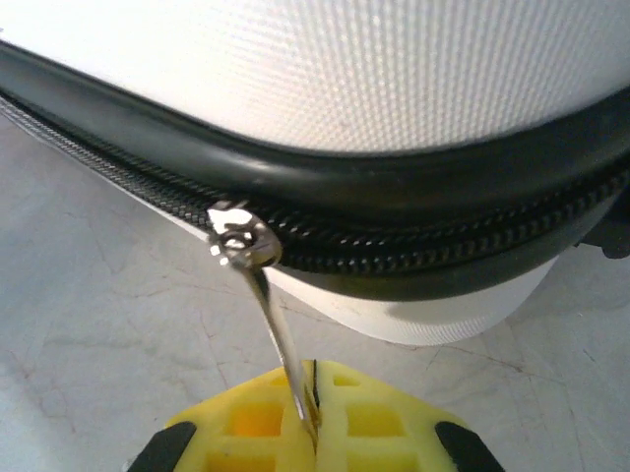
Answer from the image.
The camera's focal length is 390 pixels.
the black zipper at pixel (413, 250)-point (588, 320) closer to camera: black zipper at pixel (413, 250)
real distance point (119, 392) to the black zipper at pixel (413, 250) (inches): 7
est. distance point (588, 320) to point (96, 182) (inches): 12
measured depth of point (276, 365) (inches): 6
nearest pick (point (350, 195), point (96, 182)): point (350, 195)
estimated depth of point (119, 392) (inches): 7
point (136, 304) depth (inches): 8
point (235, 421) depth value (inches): 3
